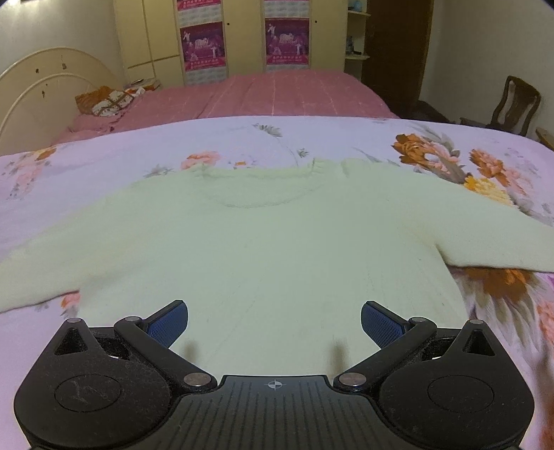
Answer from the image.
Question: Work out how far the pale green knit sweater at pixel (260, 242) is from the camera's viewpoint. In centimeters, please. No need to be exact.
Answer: 25cm

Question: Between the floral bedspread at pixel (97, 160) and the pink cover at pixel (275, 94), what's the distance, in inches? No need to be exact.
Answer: 45in

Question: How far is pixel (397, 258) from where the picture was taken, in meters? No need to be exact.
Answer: 0.23m

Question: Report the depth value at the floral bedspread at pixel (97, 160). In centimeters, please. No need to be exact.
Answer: 40cm

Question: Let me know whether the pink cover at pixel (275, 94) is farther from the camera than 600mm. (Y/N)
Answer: Y

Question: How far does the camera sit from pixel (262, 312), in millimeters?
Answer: 205mm

